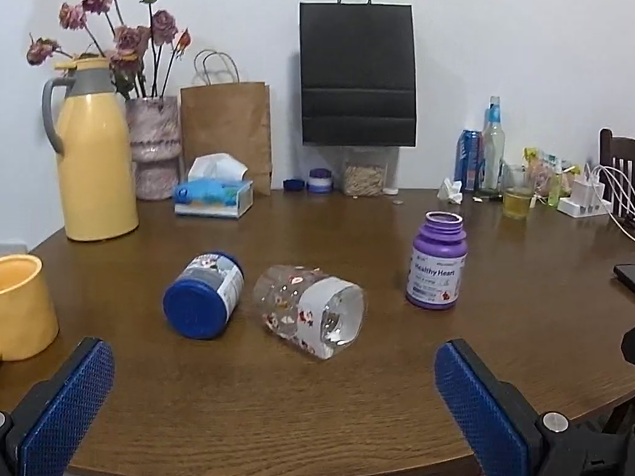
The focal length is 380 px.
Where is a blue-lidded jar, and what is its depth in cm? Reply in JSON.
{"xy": [202, 298], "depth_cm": 32.9}
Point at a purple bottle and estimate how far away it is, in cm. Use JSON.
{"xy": [431, 284], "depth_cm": 37.8}
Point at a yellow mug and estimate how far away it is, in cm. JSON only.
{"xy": [6, 320], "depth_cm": 27.7}
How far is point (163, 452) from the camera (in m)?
0.22
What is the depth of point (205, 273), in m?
0.34
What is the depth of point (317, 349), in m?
0.31
